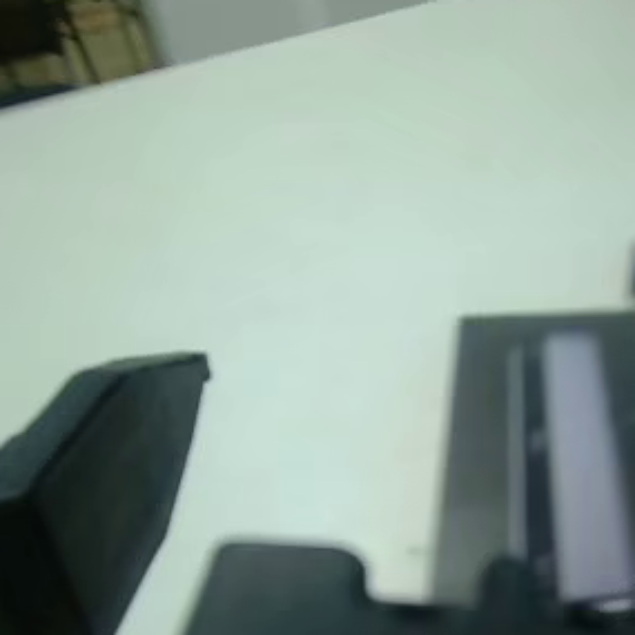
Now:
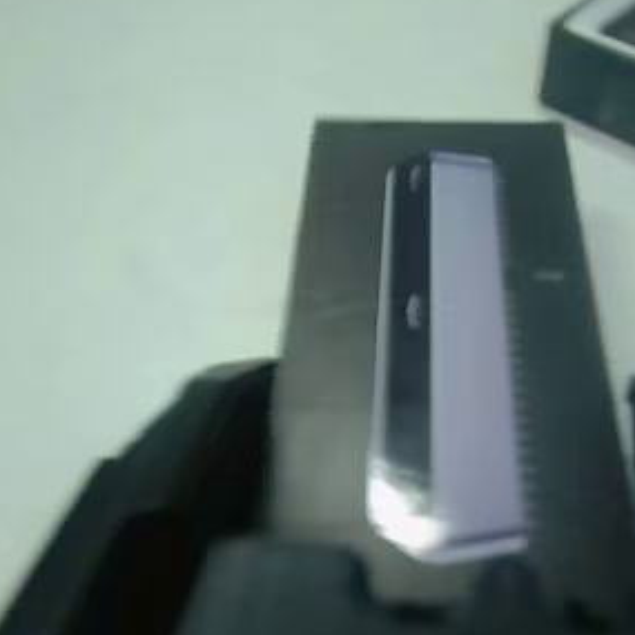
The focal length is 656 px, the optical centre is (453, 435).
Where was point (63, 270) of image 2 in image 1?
[269, 426]
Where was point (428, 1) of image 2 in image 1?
[535, 228]
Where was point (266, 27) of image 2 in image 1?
[412, 254]
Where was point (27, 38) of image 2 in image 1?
[239, 269]
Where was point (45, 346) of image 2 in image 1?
[256, 480]
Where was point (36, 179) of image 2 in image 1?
[248, 364]
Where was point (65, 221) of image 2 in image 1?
[270, 392]
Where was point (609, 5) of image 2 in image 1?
out of view
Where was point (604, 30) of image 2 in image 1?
out of view
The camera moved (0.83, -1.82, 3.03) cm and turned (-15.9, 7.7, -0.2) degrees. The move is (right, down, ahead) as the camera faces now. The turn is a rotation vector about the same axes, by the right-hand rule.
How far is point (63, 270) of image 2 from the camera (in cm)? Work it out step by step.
In image 1: (269, 426)
Lens distortion: small
Without the rotation = (269, 426) rotated by (15.9, -7.7, 0.2) degrees = (158, 232)
Disparity in x = 158 - 63 = 95 px
Pixels from centre = 158 - 453 = -295 px
Depth = (focal length × move right - pixels from centre × move ahead) / disparity = (656 × 0.83 - (-295) × 3.03) / 95 = (544.48 - (-893.85)) / 95 = 1438.33 / 95 = 15.1 cm
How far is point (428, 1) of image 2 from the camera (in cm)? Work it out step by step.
In image 1: (535, 228)
Lens distortion: small
Without the rotation = (535, 228) rotated by (15.9, -7.7, 0.2) degrees = (452, 5)
Disparity in x = 452 - 428 = 24 px
Pixels from centre = 452 - 453 = -1 px
Depth = (focal length × move right - pixels from centre × move ahead) / disparity = (656 × 0.83 - (-1) × 3.03) / 24 = (544.48 - (-3.03)) / 24 = 547.51 / 24 = 22.8 cm
